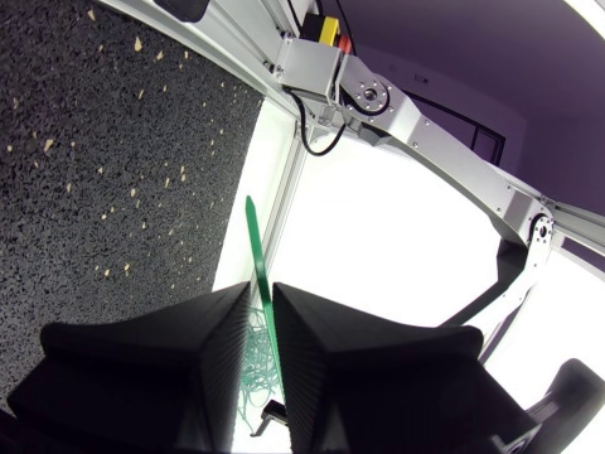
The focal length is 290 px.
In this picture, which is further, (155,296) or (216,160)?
(216,160)

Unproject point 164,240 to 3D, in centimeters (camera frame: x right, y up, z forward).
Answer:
(-11.5, -1.2, 22.0)

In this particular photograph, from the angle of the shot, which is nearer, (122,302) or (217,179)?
(122,302)

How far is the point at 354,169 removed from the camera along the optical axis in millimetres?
712

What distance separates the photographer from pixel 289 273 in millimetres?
805

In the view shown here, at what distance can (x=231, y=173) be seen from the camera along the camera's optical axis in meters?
0.319

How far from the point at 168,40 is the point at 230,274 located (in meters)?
0.449

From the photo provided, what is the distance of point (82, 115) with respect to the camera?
0.313 feet

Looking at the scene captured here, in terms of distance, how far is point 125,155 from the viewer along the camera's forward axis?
13.8cm

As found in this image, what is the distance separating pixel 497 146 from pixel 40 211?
10.635 ft

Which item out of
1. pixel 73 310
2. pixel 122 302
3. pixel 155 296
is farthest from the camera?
pixel 155 296

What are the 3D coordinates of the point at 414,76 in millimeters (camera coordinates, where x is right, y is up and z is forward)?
(1129, 1427, 2362)

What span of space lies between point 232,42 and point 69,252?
16.9 centimetres

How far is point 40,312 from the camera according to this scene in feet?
0.325

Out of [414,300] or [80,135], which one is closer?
[80,135]

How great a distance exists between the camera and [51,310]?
0.351 feet

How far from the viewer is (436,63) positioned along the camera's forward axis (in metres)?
2.150

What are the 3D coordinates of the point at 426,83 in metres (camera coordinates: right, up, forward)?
(1.256, 1.357, 2.363)

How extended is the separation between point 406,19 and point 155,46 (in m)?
2.262

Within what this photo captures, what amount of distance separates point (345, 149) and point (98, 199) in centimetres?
64.2

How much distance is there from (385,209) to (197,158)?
0.585 meters

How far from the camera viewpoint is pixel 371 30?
6.617ft

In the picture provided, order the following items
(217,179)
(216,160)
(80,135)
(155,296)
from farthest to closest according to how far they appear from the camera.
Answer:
(217,179) > (216,160) > (155,296) > (80,135)
